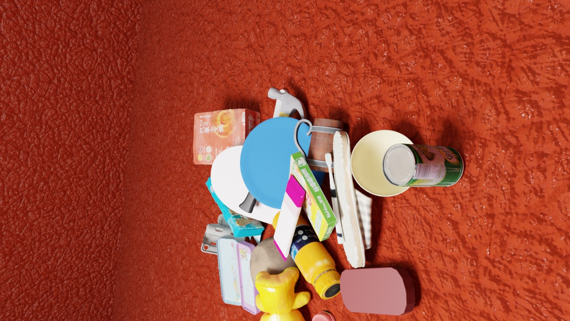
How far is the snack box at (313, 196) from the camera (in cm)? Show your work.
Endpoints: (290, 155), (330, 234)
True size ≈ 19.0 cm
Size in pixels = sqrt((330 - 290)^2 + (234 - 155)^2) = 89 px
Focal length ≈ 410 px
Depth = focal length * true size / size in pixels = 410 * 19.0 / 89 = 87.5 cm
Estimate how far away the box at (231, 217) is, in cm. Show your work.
Endpoints: (205, 184), (261, 234)
True size ≈ 22.6 cm
Size in pixels = sqrt((261 - 205)^2 + (234 - 184)^2) = 75 px
Depth = focal length * true size / size in pixels = 410 * 22.6 / 75 = 123.5 cm
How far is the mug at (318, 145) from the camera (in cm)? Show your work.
Endpoints: (319, 118), (319, 171)
True size ≈ 11.7 cm
Size in pixels = 171 - 118 = 53 px
Depth = focal length * true size / size in pixels = 410 * 11.7 / 53 = 90.5 cm
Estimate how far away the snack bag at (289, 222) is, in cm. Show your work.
Endpoints: (298, 182), (279, 252)
True size ≈ 16.3 cm
Size in pixels = sqrt((298 - 279)^2 + (252 - 182)^2) = 73 px
Depth = focal length * true size / size in pixels = 410 * 16.3 / 73 = 91.5 cm
